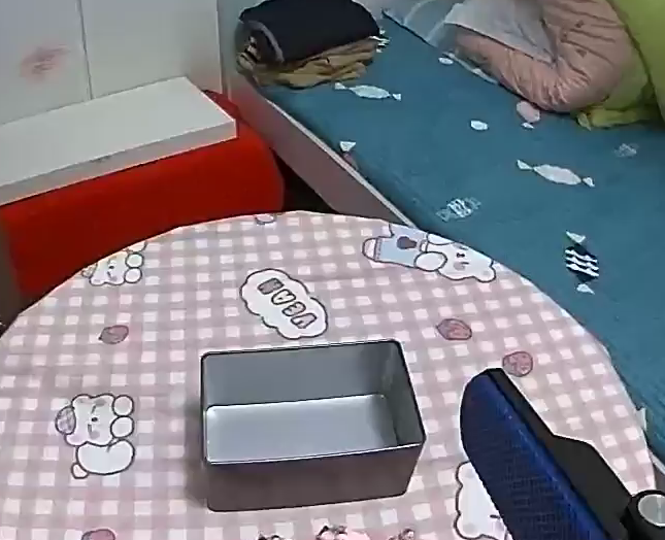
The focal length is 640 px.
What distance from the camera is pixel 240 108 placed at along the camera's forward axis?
1646 millimetres

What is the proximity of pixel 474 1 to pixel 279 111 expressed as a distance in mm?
636

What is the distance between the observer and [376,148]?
1316 millimetres

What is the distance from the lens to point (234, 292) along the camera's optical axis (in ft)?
1.91

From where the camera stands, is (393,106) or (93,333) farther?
(393,106)

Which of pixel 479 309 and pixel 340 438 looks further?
pixel 479 309

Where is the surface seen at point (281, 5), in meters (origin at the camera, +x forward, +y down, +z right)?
(1.506, -0.667, -0.113)

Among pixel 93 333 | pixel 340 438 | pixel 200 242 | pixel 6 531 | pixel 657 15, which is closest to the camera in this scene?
pixel 6 531

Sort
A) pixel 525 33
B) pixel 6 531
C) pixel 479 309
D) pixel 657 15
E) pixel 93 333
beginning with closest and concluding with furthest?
1. pixel 6 531
2. pixel 93 333
3. pixel 479 309
4. pixel 657 15
5. pixel 525 33

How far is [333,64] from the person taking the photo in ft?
4.94

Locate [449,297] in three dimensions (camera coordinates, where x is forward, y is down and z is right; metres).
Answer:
(0.592, 0.027, 0.110)

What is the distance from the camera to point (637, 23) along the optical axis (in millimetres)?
1302

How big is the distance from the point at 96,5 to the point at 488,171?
100.1 centimetres

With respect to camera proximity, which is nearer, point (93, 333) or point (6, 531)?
point (6, 531)

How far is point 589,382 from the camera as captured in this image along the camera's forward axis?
1.701 ft

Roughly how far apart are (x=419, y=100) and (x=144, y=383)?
1.18m

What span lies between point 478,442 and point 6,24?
1.52m

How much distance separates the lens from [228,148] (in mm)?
1432

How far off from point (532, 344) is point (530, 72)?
3.705ft

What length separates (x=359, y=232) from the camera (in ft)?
2.15

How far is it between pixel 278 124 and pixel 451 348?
3.496 ft

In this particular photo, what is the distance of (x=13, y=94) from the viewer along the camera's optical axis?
1.38 metres

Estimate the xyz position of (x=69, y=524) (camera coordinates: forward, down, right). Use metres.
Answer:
(0.391, 0.183, -0.174)
